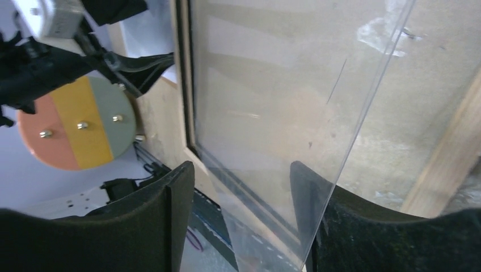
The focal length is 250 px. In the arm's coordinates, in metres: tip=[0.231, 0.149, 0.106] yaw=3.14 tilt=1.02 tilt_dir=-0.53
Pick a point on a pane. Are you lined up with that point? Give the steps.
Pane: at (286, 52)
Going straight down, the gripper lands at: (335, 130)
Error right in the image ≈ -0.057 m
Error up in the image ≈ 0.055 m
Image right, in the arm's axes = (cos(yaw), sin(yaw)) = (cos(3.14), sin(3.14)) = (-1.000, 0.002)
Image up, in the arm's axes = (-sin(yaw), cos(yaw)) = (-0.002, -1.000)
Move = error right × image right + error up × image up = -0.057 × (-1.000, 0.002) + 0.055 × (-0.002, -1.000) = (0.057, -0.055) m
Goal = tip + move = (0.231, 0.149) + (0.057, -0.055) = (0.288, 0.094) m
Distance to move = √(0.057² + (-0.055)²) = 0.079 m
Lined up (within 0.02 m)? 0.079 ≥ 0.02, so no
